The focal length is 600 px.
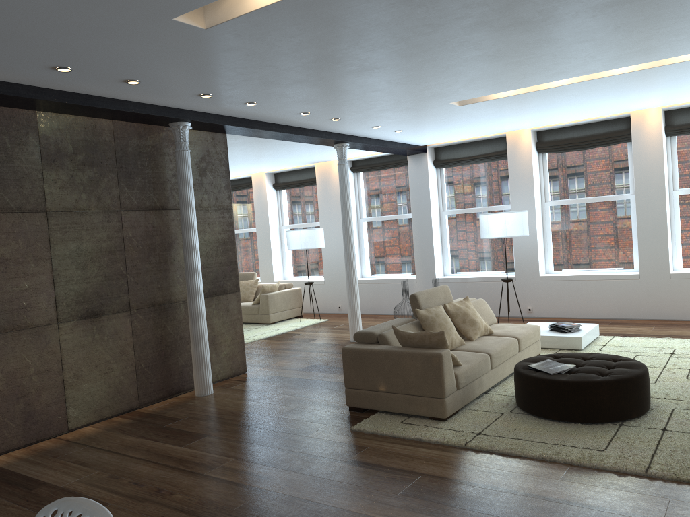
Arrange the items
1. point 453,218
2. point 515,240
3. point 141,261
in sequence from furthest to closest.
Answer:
point 453,218, point 515,240, point 141,261

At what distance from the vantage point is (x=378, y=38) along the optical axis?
14.1 feet

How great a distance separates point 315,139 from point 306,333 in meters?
3.39

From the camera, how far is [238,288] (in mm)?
7230

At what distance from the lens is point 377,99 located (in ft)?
20.9

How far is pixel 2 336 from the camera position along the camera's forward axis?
16.3ft

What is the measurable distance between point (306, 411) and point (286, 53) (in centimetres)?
312

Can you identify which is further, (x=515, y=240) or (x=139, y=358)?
(x=515, y=240)

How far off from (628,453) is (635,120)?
6.10 m

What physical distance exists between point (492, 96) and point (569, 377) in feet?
11.6

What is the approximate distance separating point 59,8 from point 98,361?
341 cm

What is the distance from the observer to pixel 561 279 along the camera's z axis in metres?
9.34

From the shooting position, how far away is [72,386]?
17.9 feet

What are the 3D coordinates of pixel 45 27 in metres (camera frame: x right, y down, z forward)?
(-1.81, -1.40, 3.62)

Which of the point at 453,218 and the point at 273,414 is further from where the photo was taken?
the point at 453,218

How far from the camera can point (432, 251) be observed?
10.6 metres

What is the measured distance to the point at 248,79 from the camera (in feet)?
16.9

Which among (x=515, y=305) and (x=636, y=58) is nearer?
(x=636, y=58)

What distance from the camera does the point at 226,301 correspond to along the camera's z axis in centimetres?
705

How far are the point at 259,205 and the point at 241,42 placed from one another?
28.8 feet

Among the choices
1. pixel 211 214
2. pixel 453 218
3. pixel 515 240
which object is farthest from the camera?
pixel 453 218

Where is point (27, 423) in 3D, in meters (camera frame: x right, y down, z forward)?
(-2.72, 1.41, 5.12)

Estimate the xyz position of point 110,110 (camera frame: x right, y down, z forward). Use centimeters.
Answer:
(-215, -135, 547)
